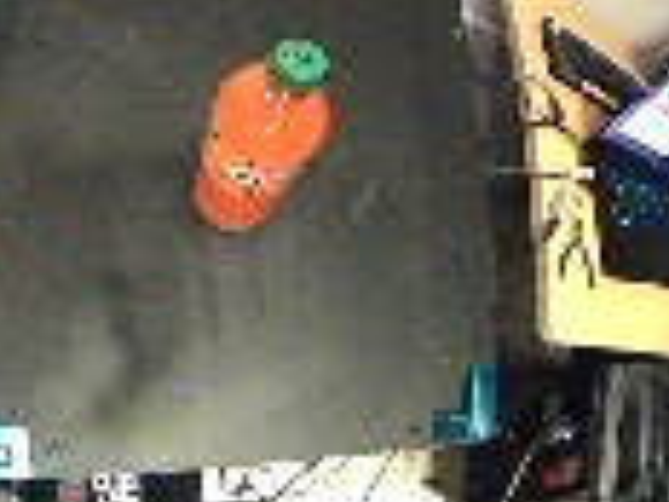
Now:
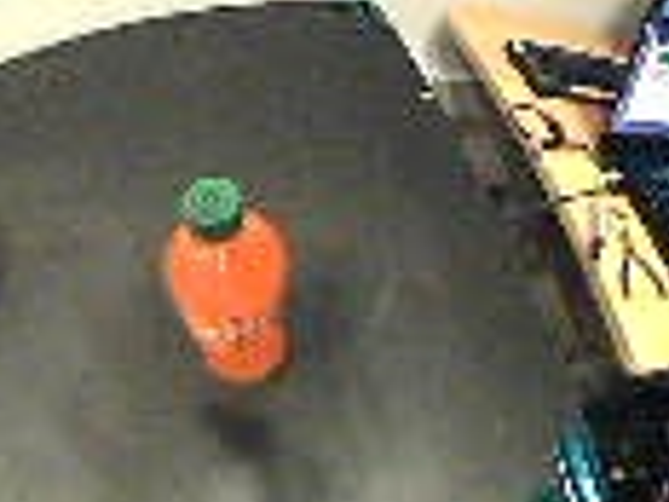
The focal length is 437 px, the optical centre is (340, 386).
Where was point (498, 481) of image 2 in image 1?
[416, 386]
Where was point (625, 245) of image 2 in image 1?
[576, 232]
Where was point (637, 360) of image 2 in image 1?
[551, 331]
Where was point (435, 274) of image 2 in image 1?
[412, 193]
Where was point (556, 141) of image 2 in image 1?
[551, 121]
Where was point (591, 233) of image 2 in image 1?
[550, 211]
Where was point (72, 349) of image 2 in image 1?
[53, 154]
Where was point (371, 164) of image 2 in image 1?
[388, 76]
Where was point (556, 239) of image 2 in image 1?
[518, 203]
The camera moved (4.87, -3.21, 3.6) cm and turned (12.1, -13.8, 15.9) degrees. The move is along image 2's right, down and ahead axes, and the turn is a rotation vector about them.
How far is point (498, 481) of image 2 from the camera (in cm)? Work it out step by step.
In image 1: (416, 386)
Lens distortion: too large to triangulate
Depth ~ 40.4 cm
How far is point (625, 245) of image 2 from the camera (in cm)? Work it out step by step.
In image 1: (576, 232)
Lens distortion: too large to triangulate
Depth ~ 53.5 cm
